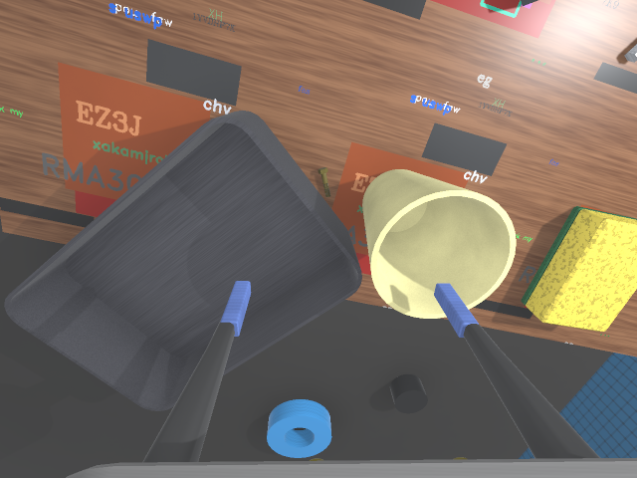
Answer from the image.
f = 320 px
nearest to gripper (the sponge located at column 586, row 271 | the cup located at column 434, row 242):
The cup.
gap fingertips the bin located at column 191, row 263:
5.8 inches.
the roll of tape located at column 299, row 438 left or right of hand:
Left.
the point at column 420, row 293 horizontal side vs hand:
Right.
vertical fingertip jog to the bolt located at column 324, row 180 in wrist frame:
Up 1.4 inches.
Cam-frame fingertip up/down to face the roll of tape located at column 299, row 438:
Down.
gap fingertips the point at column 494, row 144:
6.4 inches.
